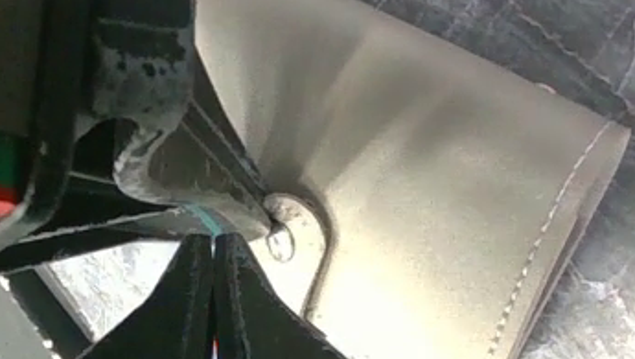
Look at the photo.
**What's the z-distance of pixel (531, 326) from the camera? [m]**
Measured from the camera, pixel (531, 326) is 0.165m away.

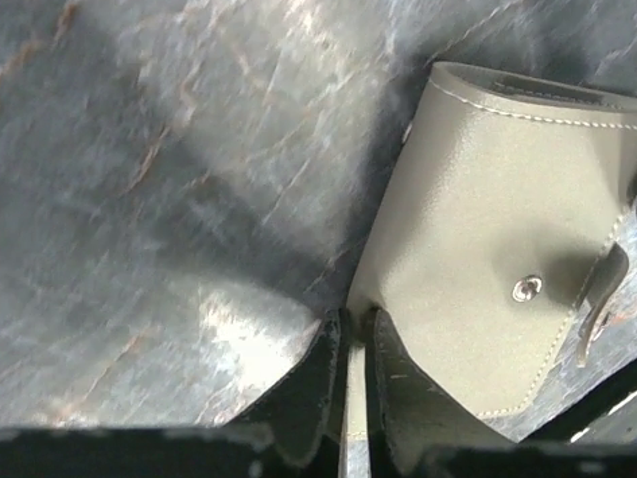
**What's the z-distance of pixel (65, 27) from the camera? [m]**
Measured from the camera, pixel (65, 27) is 0.095m away.

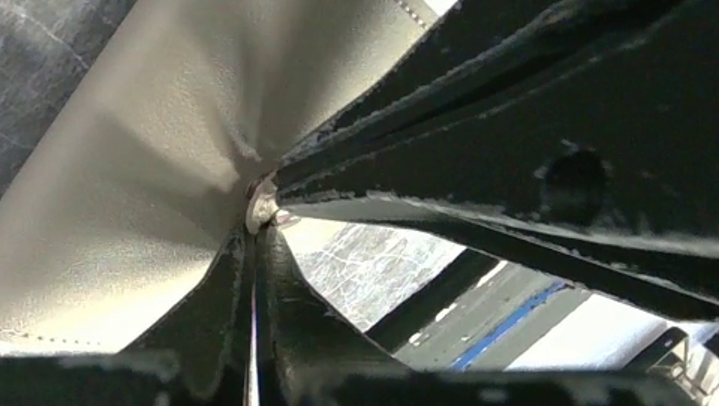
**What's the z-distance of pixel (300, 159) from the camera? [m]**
Measured from the camera, pixel (300, 159) is 0.124m away.

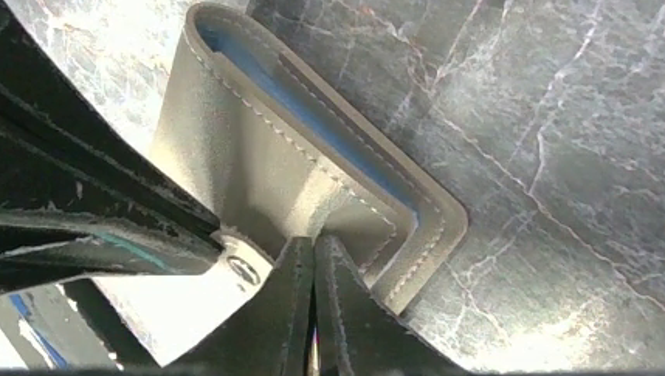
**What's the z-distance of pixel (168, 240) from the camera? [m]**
Measured from the camera, pixel (168, 240) is 0.138m away.

